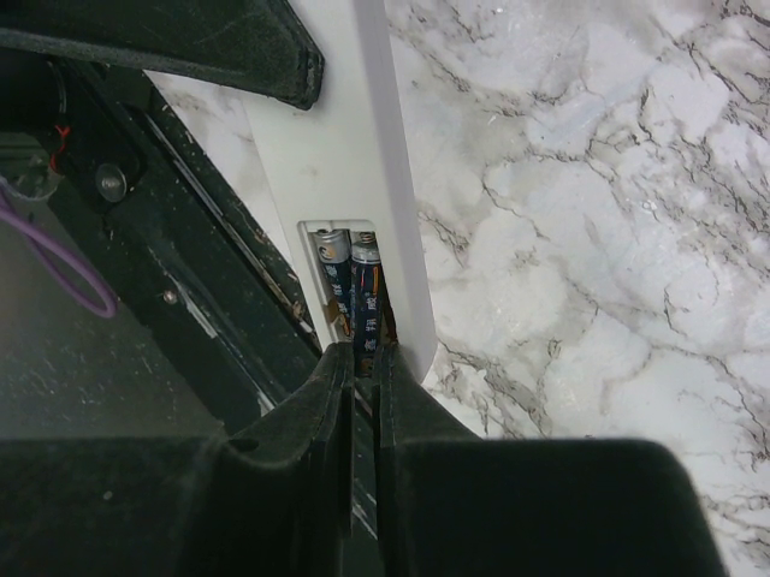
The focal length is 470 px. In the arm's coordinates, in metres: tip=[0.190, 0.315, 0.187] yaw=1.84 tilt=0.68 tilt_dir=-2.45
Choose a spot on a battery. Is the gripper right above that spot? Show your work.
Battery: pixel (367, 265)
Where the gripper would land: (461, 255)
Offset right in the image: about 0.002 m
Offset up in the image: about 0.030 m (as if seen from straight overhead; perspective puts the point's pixel below the landing spot)
Image right, in the arm's axes = (cos(yaw), sin(yaw)) = (cos(1.84), sin(1.84)) = (-0.266, 0.964)
Image up, in the arm's axes = (-sin(yaw), cos(yaw)) = (-0.964, -0.266)
Move = offset right * image right + offset up * image up = 0.002 * (-0.266, 0.964) + 0.030 * (-0.964, -0.266) = (-0.029, -0.006) m
Target = tip + move = (0.190, 0.315) + (-0.029, -0.006) = (0.161, 0.309) m
Length of the move = sqrt((-0.029)^2 + (-0.006)^2) = 0.030 m
Lined up (within 0.02 m)? 0.030 >= 0.02, so no
